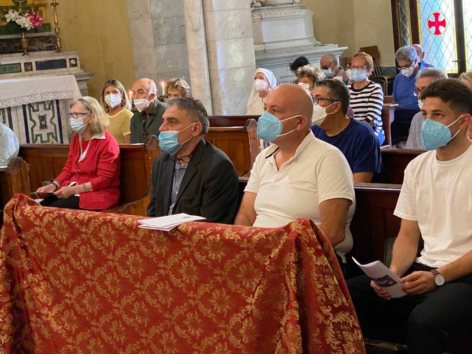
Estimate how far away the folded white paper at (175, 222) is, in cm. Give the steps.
Edges: (139, 227), (205, 217)
Actual span ≈ 24.4 cm
Span in pixels = √((205 − 139)² + (227 − 217)²) = 67 px
Focal length ≈ 690 px
Depth = focal length × actual span ÷ span in pixels = 690 × 24.4 ÷ 67 = 251.3 cm
